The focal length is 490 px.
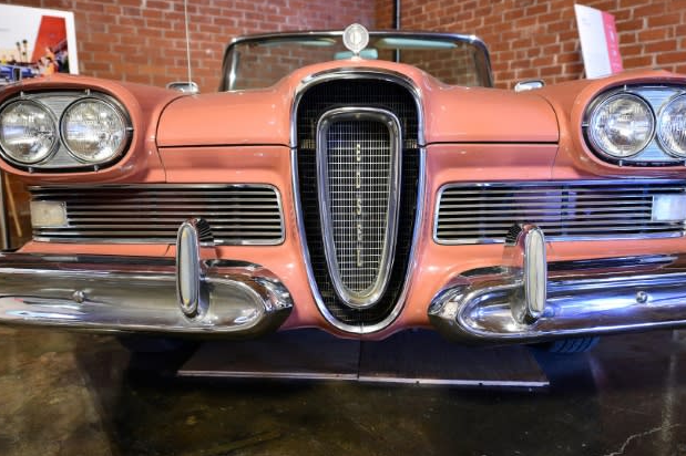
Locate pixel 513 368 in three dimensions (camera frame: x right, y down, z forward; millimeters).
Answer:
(621, 508, 1788)

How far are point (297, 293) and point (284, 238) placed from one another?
0.18m

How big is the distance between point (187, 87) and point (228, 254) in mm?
1164

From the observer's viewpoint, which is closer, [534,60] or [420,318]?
[420,318]

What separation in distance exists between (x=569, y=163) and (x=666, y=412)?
0.86 meters

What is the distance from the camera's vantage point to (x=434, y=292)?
1435 millimetres

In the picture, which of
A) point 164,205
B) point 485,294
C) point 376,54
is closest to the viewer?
point 485,294

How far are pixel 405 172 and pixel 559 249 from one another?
56 cm

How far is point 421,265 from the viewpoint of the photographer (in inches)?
58.5

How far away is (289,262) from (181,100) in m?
0.67

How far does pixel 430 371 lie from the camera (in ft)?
5.80

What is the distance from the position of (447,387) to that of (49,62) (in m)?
4.09

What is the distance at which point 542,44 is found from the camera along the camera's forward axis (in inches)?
178

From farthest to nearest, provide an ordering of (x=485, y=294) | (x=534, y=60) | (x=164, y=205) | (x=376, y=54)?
1. (x=534, y=60)
2. (x=376, y=54)
3. (x=164, y=205)
4. (x=485, y=294)

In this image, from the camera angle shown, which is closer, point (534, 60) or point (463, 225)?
point (463, 225)

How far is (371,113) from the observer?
142 centimetres

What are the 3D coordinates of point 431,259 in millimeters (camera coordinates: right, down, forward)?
(271, 95, 1496)

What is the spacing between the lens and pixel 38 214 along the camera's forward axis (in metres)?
1.62

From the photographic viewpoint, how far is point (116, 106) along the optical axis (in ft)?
4.77

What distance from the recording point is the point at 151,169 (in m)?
1.53

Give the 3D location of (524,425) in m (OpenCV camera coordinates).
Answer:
(0.55, 0.59, 1.48)

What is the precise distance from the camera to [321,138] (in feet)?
4.72
